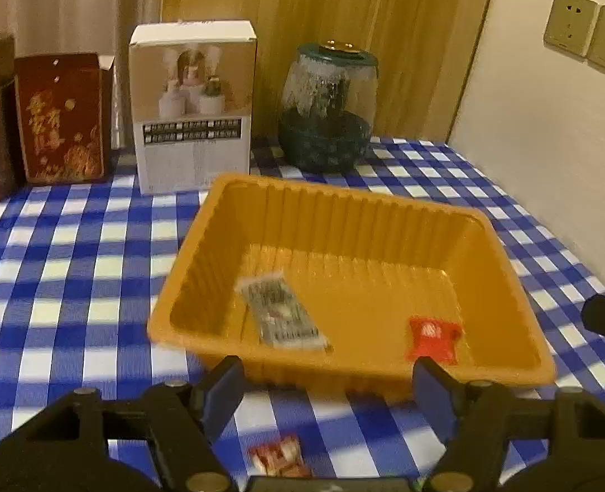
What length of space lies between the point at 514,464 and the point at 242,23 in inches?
20.18

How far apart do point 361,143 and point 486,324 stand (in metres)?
0.303

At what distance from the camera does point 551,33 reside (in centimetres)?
46.6

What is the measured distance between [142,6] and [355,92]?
1.062 m

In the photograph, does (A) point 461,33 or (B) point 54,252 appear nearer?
(B) point 54,252

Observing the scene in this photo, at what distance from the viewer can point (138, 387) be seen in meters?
0.273

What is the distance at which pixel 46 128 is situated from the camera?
0.408m

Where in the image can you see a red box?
(62, 119)

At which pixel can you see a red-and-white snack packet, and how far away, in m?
(280, 460), 0.234 m

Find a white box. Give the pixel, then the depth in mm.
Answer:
(193, 108), 425 mm

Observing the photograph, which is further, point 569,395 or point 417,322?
point 417,322

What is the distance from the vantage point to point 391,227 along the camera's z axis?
1.334 ft

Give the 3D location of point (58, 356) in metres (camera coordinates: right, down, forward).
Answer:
(-0.194, 0.084, 0.278)

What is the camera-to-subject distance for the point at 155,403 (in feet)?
0.288

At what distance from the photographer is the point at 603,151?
42.8cm

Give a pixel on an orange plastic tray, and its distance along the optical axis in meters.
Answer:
(207,267), 0.323 meters

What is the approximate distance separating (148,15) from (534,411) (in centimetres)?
145.8

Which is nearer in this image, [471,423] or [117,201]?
[471,423]

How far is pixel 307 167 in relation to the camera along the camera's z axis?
1.809ft

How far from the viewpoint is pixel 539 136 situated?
1.745 ft

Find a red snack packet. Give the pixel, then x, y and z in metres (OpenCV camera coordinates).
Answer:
(432, 337), at (0.103, 0.073, 0.313)

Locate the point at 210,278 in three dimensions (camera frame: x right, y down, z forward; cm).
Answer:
(-7.4, 2.6, 32.4)

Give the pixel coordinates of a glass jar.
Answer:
[329,111]
